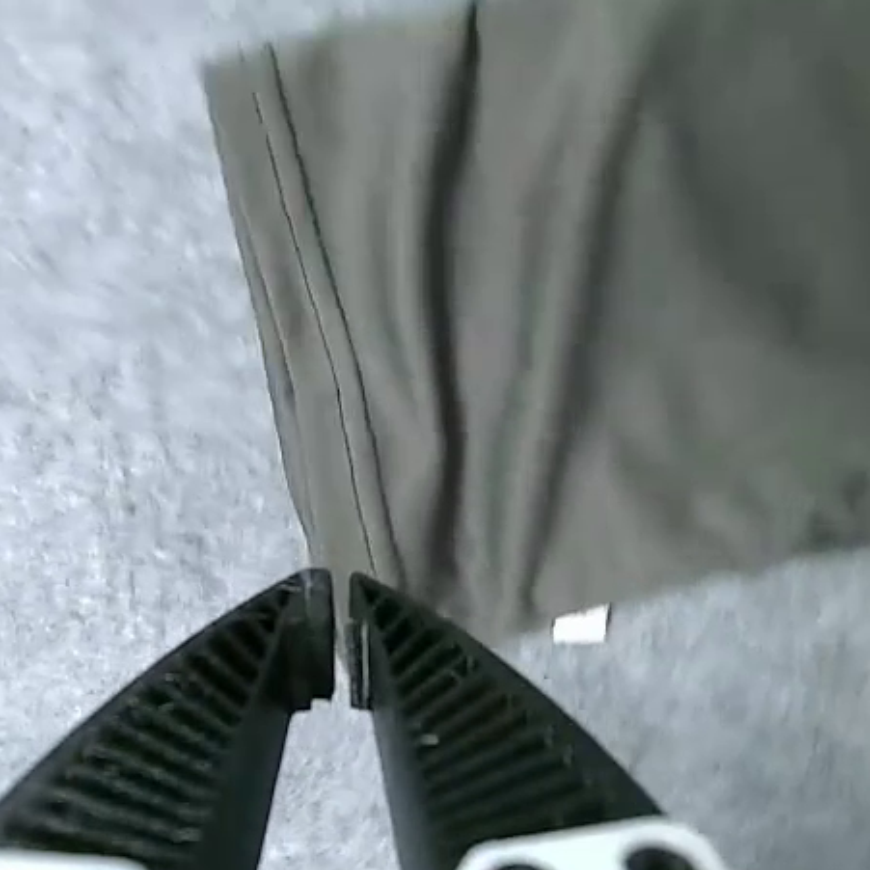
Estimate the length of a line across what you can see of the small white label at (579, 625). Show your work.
Physical span ≈ 1.5 cm
Opposite edges: (552, 625), (606, 625)
Apparent span = 606 − 552 = 54 px
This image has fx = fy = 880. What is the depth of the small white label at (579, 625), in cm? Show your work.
Distance = focal length × physical span / apparent span = 880 × 1.5 / 54 = 24.4 cm
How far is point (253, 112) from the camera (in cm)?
22.4
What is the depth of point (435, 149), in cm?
22.3
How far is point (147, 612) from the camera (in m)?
0.250
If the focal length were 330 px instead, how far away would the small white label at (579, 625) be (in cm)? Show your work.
Distance = focal length × physical span / apparent span = 330 × 1.5 / 54 = 9.2 cm
